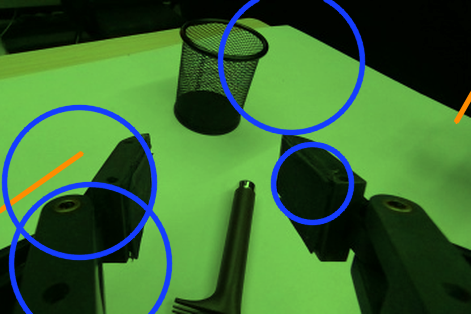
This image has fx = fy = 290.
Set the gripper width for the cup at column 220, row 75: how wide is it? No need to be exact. about 3 inches
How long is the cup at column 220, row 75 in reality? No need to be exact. about 5 inches
